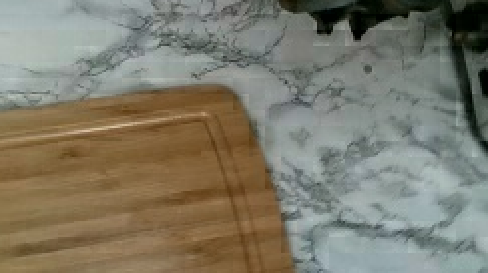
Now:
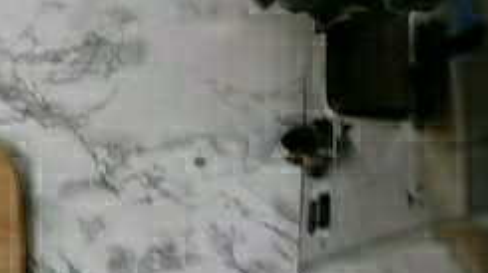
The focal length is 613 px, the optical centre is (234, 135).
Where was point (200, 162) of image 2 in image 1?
[367, 68]
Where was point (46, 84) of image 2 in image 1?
[233, 34]
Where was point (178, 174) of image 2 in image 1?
[353, 82]
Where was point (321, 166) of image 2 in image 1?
[487, 39]
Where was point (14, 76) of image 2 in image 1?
[208, 33]
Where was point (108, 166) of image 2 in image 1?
[298, 87]
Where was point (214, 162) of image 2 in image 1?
[378, 66]
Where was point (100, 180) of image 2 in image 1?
[295, 99]
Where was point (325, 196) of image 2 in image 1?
out of view
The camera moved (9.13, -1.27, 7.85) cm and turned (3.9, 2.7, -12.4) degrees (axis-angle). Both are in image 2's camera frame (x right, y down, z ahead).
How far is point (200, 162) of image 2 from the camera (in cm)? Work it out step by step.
In image 1: (367, 68)
Lens distortion: small
Corrected for the turn = (367, 68) rotated by (-3.9, -2.7, 12.4) degrees = (343, 137)
Parallax in x = 343 - 200 = 143 px
Pixels from centre = 343 - 234 = 109 px
Depth = (focal length · move right - pixels from centre · move ahead) / parallax = (613 · 9.13 - 109 · 7.85) / 143 = (5596.69 - 855.65) / 143 = 4741.04 / 143 = 33.2 cm
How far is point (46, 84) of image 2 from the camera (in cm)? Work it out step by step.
In image 1: (233, 34)
Lens distortion: small
Corrected for the turn = (233, 34) rotated by (-3.9, -2.7, 12.4) degrees = (222, 75)
Parallax in x = 222 - 46 = 176 px
Pixels from centre = 222 - 234 = -12 px
Depth = (focal length · move right - pixels from centre · move ahead) / parallax = (613 · 9.13 - (-12) · 7.85) / 176 = (5596.69 - (-94.2)) / 176 = 5690.89 / 176 = 32.3 cm
